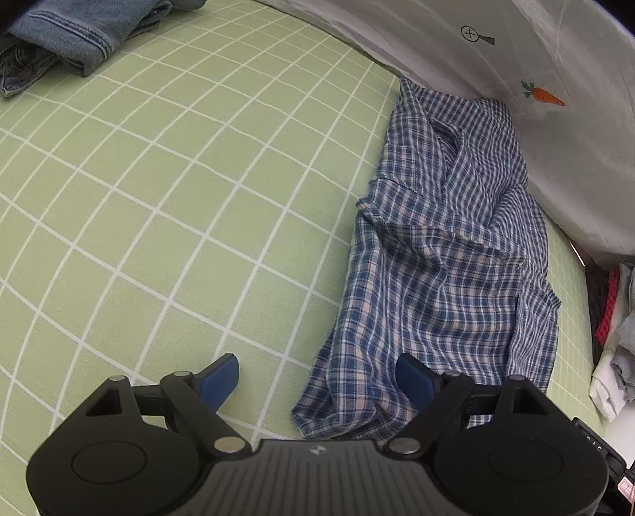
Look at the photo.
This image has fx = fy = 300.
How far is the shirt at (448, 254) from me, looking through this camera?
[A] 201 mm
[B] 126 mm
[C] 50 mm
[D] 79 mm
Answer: A
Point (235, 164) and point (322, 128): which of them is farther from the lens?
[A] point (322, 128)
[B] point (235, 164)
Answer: A
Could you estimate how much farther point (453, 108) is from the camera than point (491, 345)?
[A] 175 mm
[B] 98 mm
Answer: B
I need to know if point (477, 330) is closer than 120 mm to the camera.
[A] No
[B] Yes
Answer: A
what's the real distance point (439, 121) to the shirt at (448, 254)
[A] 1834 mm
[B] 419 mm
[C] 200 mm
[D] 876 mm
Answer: C
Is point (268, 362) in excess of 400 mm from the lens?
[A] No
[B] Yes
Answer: A
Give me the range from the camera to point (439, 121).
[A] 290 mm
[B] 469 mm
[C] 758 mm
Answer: A
